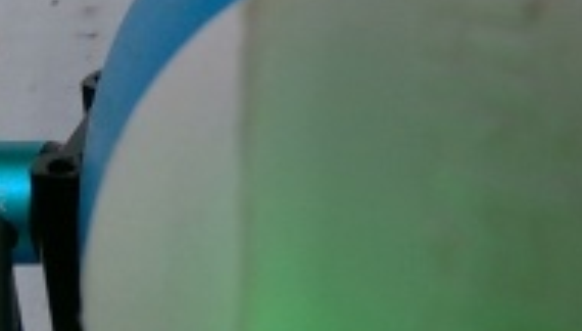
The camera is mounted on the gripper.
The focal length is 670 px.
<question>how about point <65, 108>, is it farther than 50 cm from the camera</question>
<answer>no</answer>
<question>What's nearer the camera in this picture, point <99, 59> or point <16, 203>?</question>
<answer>point <16, 203></answer>
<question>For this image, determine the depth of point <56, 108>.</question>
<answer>26.8 cm</answer>
